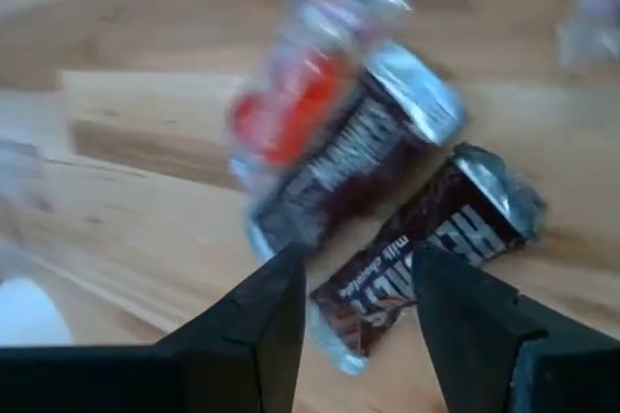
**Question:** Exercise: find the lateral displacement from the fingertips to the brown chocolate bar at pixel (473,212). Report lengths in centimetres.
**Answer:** 2.7 cm to the right

